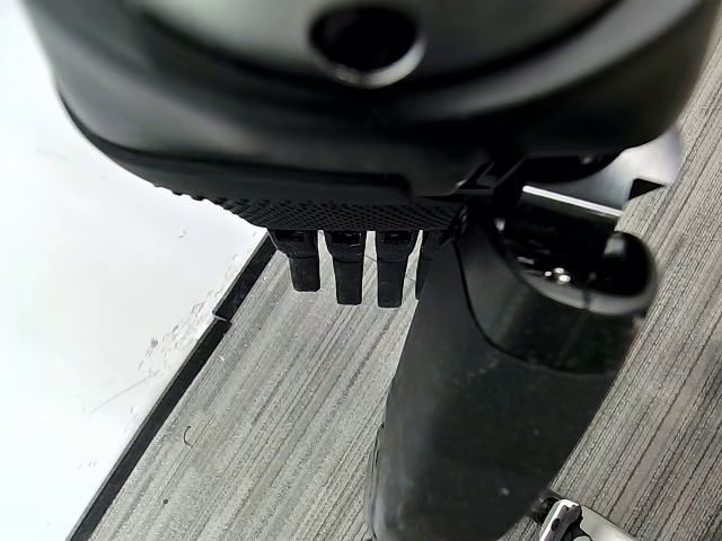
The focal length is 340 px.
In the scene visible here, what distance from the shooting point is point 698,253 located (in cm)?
53.4

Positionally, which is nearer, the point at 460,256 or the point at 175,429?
the point at 460,256

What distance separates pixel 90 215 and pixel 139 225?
65 millimetres

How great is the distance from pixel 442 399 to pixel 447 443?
1.1 cm

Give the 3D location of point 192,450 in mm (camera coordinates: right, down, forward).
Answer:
(-379, 340, 700)

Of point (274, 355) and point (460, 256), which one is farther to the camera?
point (274, 355)

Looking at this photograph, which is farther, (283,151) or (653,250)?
(653,250)

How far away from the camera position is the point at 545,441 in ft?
0.214

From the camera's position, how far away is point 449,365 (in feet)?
0.208

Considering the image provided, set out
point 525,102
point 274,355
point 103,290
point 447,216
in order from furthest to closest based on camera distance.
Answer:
point 274,355, point 103,290, point 447,216, point 525,102

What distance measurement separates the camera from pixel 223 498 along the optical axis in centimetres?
65.2

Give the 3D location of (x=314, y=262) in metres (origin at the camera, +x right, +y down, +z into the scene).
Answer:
(-0.028, -0.010, 0.151)

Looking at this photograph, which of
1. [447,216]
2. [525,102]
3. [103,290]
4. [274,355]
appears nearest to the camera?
[525,102]

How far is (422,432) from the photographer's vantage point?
2.84 inches

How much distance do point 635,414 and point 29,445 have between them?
0.962m

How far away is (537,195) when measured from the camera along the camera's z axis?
5.4 cm

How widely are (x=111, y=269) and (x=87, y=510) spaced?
53.4 centimetres

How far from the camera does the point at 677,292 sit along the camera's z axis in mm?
529

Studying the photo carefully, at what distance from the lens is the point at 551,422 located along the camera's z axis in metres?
0.062

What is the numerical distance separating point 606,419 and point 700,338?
0.183 m

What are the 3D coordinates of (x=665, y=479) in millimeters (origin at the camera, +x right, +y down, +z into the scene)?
(401, 273, 473)

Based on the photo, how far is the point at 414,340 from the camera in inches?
3.05

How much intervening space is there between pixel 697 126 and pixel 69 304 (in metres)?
1.062
